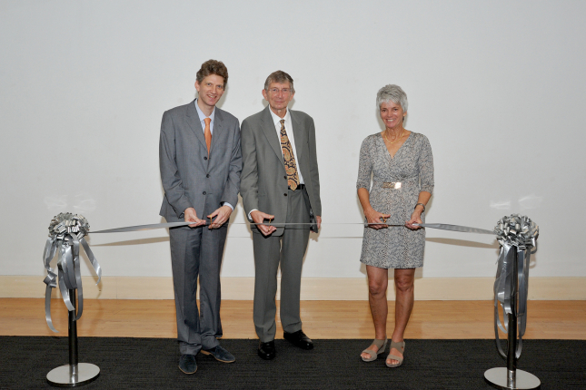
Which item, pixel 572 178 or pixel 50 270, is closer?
pixel 50 270

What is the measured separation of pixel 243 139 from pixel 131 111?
6.00 ft

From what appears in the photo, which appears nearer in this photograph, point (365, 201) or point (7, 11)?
point (365, 201)

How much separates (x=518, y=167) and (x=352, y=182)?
5.16ft

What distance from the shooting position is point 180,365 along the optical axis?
9.94ft

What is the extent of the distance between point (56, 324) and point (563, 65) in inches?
196

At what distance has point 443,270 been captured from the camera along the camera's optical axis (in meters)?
4.78

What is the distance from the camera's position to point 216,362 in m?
3.16

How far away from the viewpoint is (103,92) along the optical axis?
4612mm

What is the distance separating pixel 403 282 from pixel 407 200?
53 cm

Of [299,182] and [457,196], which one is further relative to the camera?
[457,196]

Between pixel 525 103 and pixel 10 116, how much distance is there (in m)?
4.85

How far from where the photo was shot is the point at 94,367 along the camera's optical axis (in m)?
3.02

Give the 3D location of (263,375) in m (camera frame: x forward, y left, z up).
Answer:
(2.97, 0.18, -1.08)

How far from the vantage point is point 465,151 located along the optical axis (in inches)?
184

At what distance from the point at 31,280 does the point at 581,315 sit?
5.06 metres

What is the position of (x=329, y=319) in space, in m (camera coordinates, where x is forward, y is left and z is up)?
(4.13, -0.30, -1.04)

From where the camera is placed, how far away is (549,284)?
15.6 feet

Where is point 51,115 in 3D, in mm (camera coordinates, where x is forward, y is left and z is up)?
(4646, 2280, 750)

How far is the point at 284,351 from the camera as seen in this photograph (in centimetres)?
335

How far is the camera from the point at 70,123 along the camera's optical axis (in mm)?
4644
